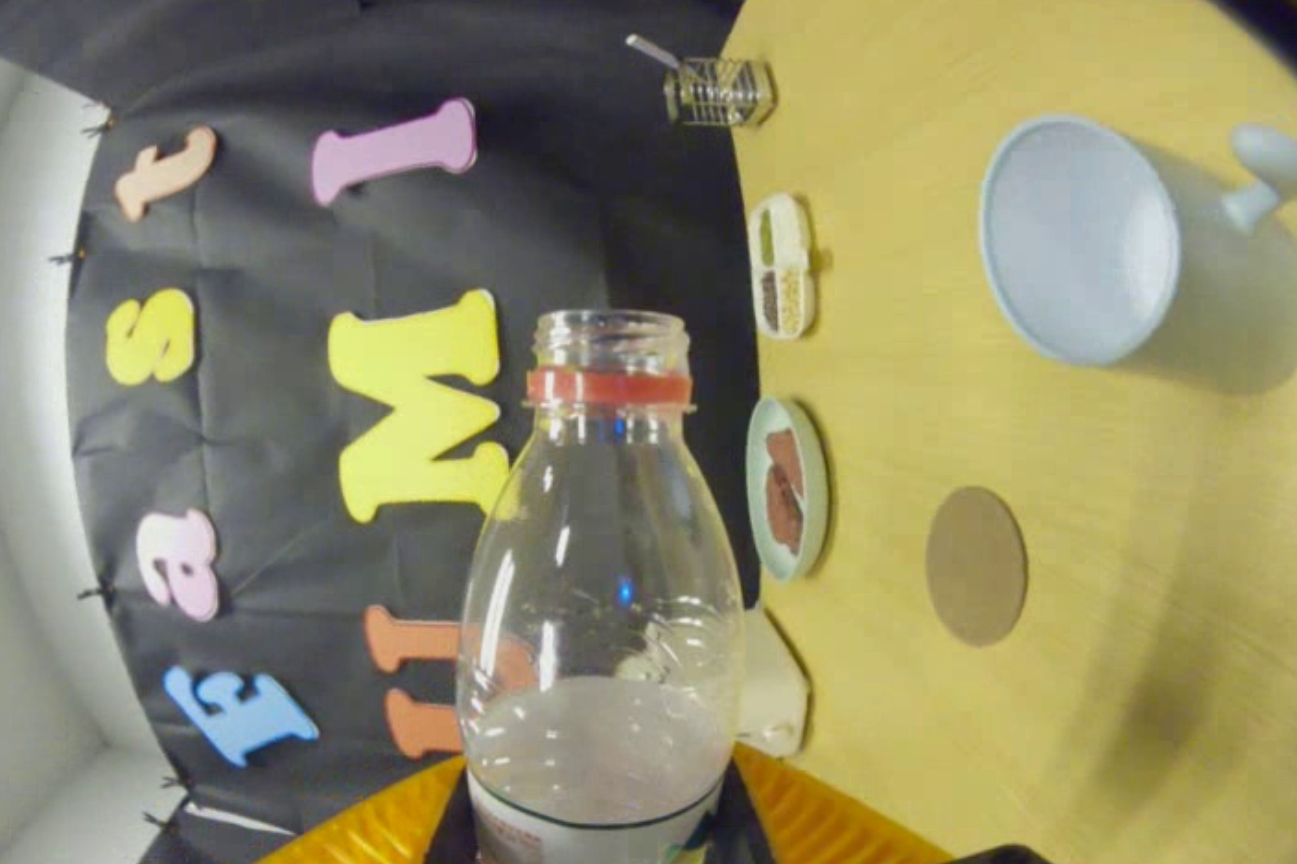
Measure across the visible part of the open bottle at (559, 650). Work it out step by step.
Physical size ≈ 5.3 cm
Opposite edges: (459, 644), (739, 663)
Size in the image = √((739 − 459)² + (663 − 644)²) = 281 px
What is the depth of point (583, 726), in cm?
10.1
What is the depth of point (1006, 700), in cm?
28.1
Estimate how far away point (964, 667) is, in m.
0.332
